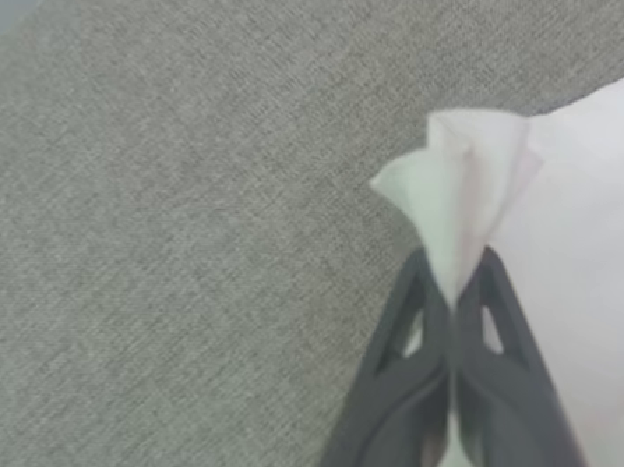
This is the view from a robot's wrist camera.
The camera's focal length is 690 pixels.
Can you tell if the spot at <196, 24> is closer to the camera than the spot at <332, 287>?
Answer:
No.
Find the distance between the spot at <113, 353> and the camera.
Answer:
Around 18.4 centimetres.
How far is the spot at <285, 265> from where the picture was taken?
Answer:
Around 17.6 centimetres.
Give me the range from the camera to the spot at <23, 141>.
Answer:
Around 21.2 centimetres.
